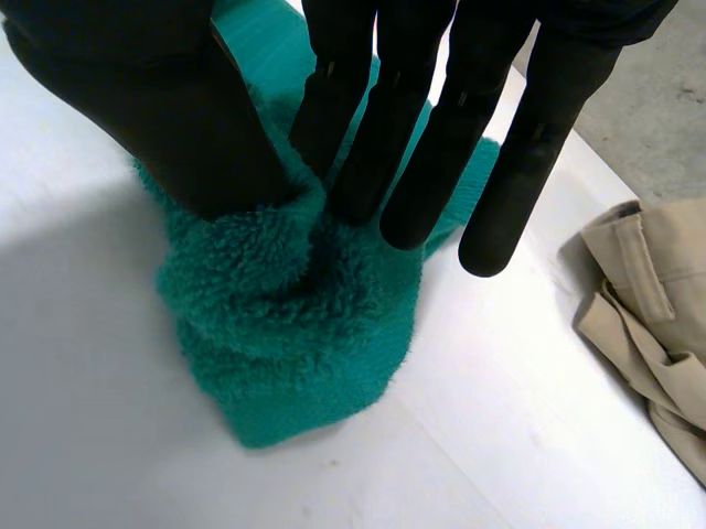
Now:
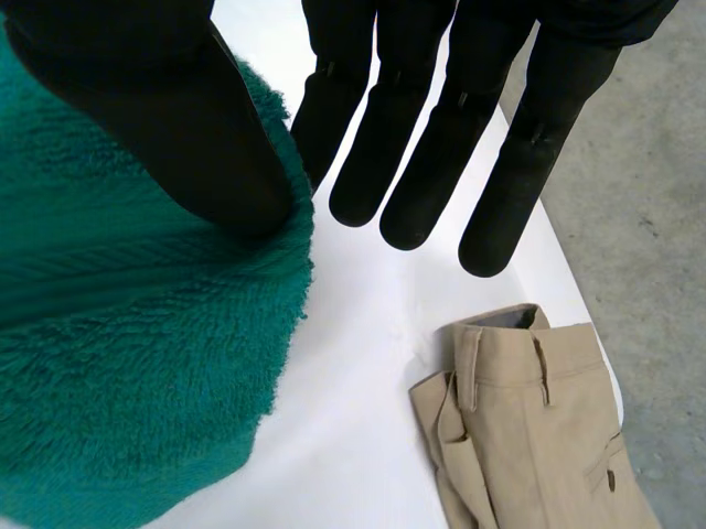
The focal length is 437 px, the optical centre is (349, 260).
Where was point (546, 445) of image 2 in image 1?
out of view
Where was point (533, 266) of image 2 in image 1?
[590, 174]
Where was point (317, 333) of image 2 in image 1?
[455, 284]
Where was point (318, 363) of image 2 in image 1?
[475, 319]
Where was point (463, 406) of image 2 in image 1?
[655, 317]
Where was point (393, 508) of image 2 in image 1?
[638, 475]
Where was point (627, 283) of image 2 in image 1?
[684, 165]
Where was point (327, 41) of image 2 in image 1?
on the gripper
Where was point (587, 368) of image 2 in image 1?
out of view
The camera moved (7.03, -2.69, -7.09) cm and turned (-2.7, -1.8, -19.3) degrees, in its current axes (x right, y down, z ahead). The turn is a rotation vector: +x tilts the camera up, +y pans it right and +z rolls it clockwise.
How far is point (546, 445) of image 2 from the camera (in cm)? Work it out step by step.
Match in image 1: out of view, so can't triangulate
Depth ≈ 28.0 cm
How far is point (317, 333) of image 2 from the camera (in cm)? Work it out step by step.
Match in image 1: (455, 284)
Lens distortion: small
With the camera's turn undone = (455, 284) rotated by (2.7, 1.8, 19.3) degrees = (458, 300)
Disparity in x = 458 − 317 = 141 px
Pixels from centre = 458 − 349 = 109 px
Depth = (focal length × move right − pixels from centre × move ahead) / disparity = (437 × 7.03 − 109 × (-7.09)) / 141 = (3072.11 − (-772.81)) / 141 = 3844.92 / 141 = 27.3 cm
